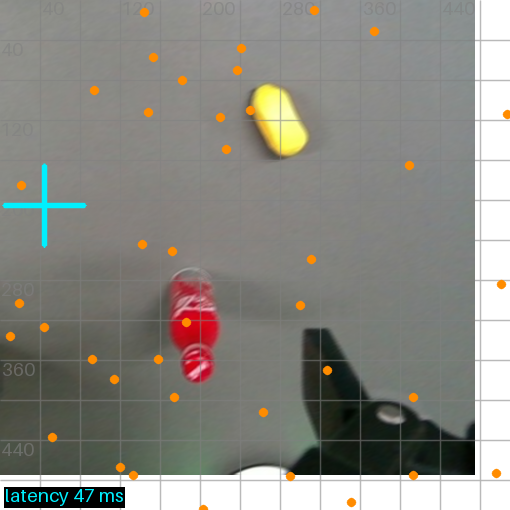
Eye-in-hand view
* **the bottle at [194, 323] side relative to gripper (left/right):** Right
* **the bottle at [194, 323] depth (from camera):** 52.1 centimeters
